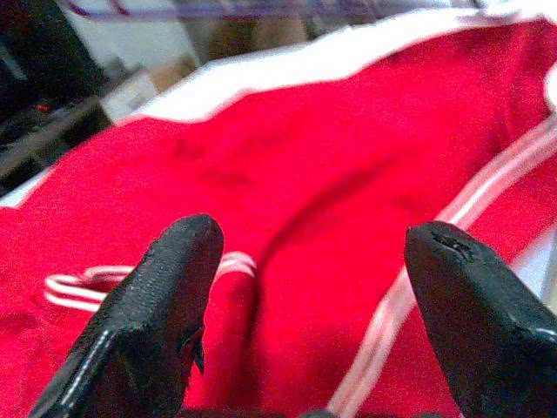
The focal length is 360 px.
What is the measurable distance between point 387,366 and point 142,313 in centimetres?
8.8

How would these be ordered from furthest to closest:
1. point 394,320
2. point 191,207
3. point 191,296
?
point 191,207 > point 394,320 > point 191,296

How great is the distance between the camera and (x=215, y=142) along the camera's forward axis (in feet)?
0.95

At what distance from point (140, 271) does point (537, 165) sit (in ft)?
0.57

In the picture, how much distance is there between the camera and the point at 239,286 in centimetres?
14.0

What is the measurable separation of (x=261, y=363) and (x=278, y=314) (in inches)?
0.72

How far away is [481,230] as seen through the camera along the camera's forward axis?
0.15 metres

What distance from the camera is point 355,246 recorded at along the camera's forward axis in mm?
160

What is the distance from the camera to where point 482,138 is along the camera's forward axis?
0.593ft

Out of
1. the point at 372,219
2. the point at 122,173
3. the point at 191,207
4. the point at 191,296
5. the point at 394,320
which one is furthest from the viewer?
the point at 122,173

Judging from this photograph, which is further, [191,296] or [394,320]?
[394,320]

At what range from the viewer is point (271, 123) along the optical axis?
0.27 meters

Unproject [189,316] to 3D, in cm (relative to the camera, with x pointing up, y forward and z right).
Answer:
(-2.2, 7.3, -1.9)

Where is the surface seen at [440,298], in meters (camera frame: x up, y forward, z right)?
(-0.021, 0.082, 0.037)

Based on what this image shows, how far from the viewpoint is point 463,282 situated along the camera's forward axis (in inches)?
2.80

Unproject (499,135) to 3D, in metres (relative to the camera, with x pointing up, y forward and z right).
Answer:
(0.037, 0.178, 0.109)

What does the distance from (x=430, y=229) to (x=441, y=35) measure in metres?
0.22

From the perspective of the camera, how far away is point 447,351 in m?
0.08

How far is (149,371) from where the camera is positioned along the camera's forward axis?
6.1 centimetres

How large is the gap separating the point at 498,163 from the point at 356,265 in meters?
0.09

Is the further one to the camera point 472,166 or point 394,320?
point 472,166

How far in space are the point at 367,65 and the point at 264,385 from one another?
0.24 metres

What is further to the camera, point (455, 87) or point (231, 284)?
point (455, 87)
